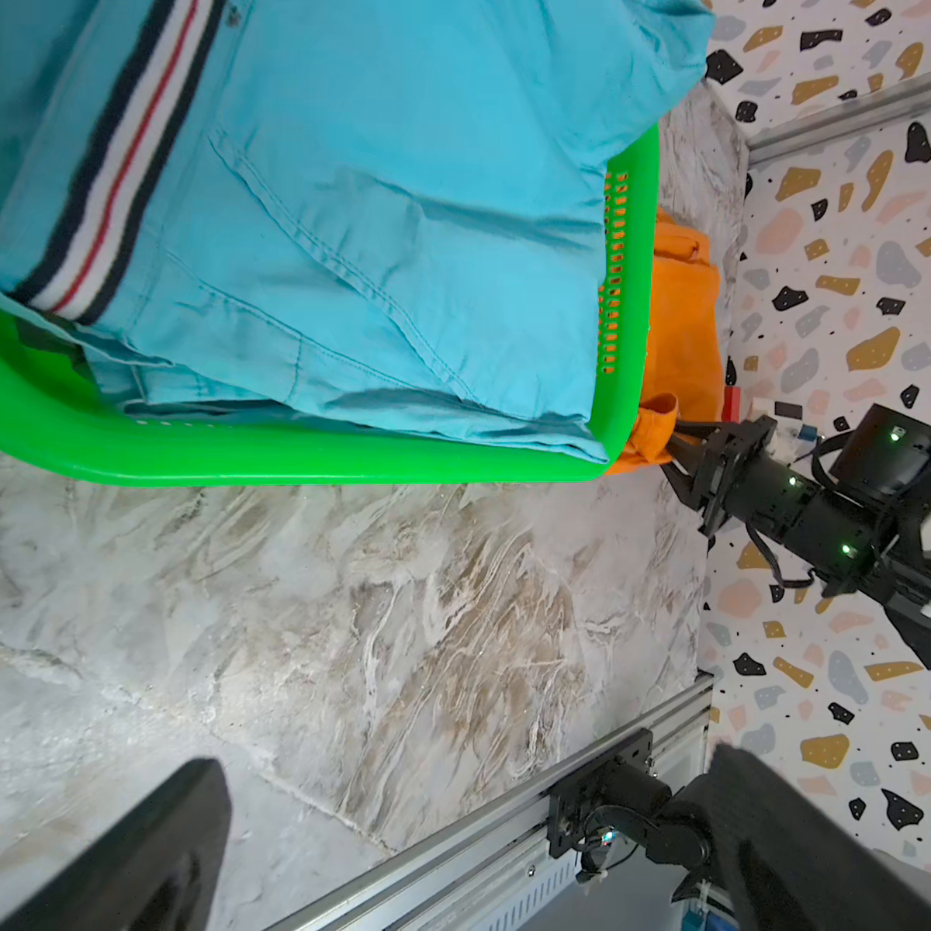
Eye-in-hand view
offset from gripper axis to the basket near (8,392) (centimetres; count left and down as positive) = 12, -4
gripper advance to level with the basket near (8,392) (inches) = 3
